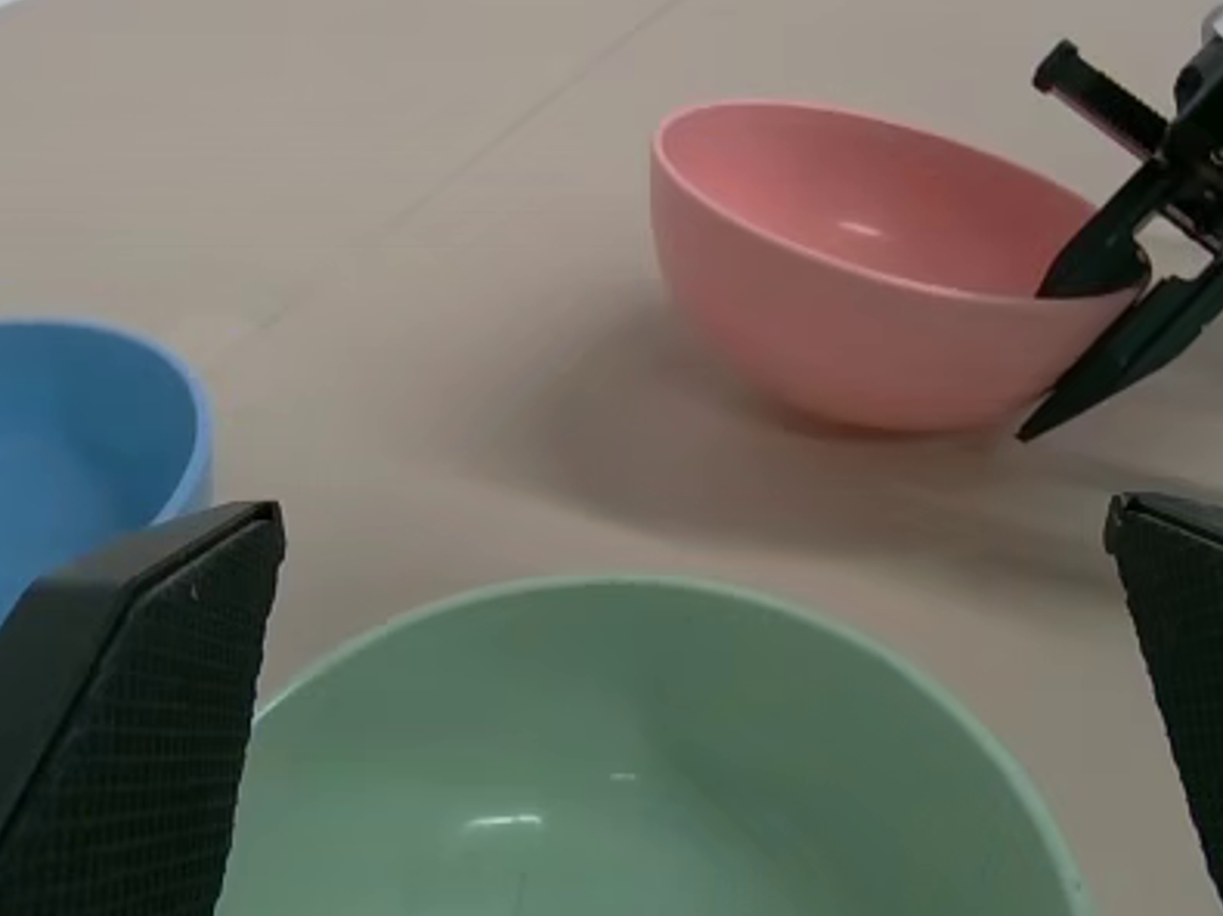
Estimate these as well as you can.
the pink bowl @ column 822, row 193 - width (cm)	11.5
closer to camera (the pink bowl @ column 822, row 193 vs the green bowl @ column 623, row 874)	green bowl
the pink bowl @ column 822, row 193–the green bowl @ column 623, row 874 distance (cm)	23.5
